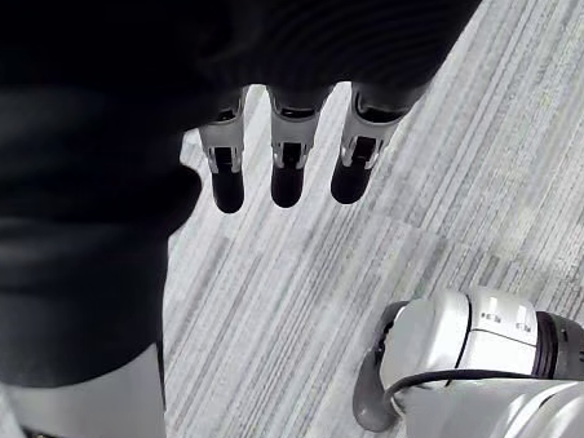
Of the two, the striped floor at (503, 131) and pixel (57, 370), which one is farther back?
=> the striped floor at (503, 131)
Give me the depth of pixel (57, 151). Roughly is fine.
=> 58 millimeters
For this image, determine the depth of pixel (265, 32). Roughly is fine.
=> 69 millimeters
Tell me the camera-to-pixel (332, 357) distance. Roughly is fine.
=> 574 millimeters
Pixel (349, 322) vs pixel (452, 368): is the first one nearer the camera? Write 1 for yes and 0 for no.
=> 0
